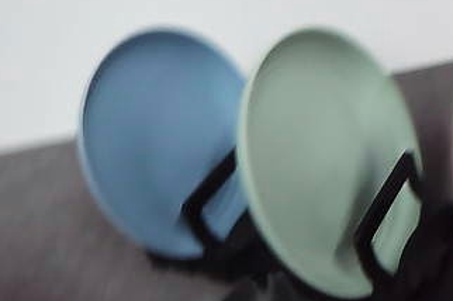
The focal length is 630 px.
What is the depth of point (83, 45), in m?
0.804
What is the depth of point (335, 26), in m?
0.737
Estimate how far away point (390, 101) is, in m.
0.520
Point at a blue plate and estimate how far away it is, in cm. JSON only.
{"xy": [158, 120], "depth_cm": 55.7}
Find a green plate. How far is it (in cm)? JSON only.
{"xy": [324, 120], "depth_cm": 49.0}
